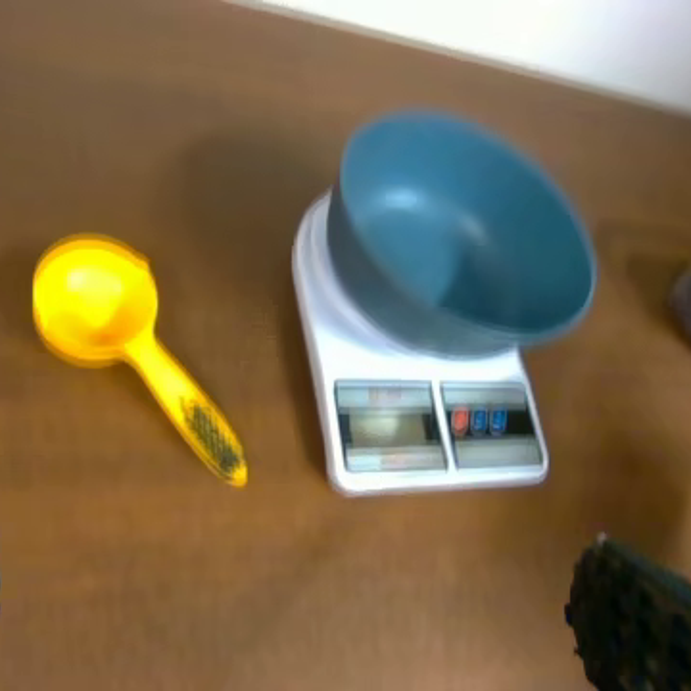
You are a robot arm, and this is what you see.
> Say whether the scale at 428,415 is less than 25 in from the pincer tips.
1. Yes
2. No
1
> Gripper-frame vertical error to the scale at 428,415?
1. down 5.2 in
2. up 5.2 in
1
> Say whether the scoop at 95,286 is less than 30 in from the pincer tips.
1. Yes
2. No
1
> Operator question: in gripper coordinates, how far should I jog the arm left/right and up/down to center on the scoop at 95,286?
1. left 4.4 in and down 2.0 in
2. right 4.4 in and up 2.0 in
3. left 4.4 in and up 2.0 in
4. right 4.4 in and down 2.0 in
1
